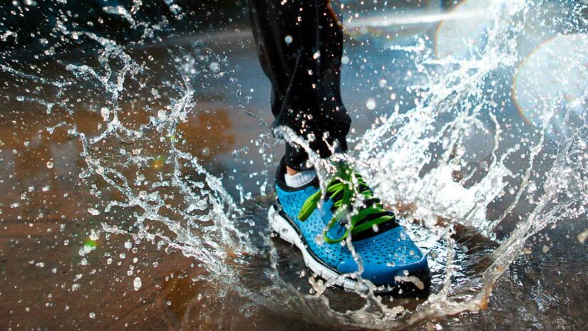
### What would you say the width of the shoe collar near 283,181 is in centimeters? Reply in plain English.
6.4 centimeters, roughly.

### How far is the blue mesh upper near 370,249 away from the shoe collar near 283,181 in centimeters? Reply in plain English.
Just about 18.5 centimeters.

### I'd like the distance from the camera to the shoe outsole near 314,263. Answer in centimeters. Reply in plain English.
Depth: 94.7 centimeters.

